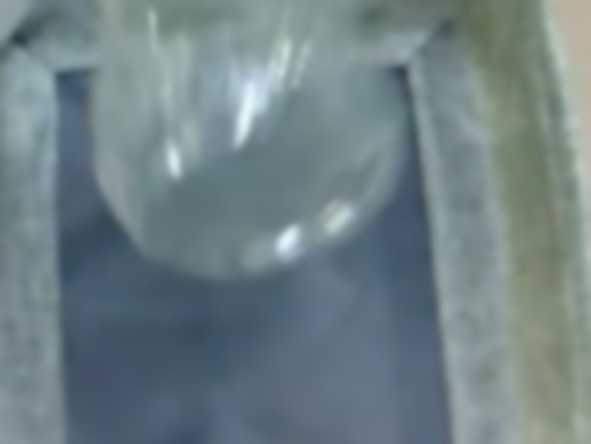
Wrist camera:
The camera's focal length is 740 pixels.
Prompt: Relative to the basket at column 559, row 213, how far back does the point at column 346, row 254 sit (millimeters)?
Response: 49 millimetres

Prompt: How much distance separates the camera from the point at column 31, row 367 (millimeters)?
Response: 281 millimetres

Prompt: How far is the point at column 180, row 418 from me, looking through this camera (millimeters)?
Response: 292 millimetres

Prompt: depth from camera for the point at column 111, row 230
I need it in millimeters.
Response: 298 millimetres

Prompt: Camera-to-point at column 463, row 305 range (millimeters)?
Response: 313 millimetres

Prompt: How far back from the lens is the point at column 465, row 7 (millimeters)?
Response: 320 millimetres

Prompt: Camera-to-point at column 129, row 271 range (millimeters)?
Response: 298 millimetres

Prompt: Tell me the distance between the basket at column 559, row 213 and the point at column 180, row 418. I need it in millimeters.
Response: 165 millimetres

